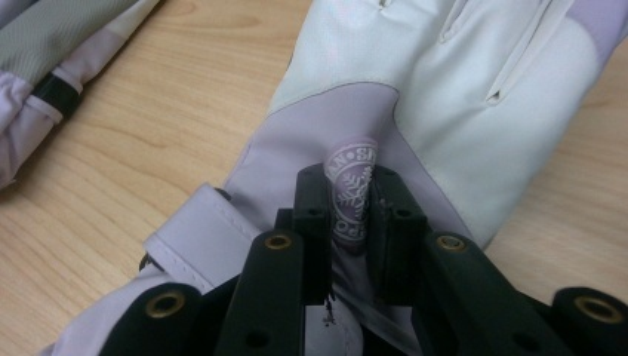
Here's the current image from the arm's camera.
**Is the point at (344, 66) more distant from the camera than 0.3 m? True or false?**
false

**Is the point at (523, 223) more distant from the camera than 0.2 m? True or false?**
false

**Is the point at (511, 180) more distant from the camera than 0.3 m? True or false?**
false

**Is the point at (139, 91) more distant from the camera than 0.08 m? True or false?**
true

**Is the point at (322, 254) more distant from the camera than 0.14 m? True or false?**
false

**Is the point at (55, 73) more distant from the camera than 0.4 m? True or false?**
false

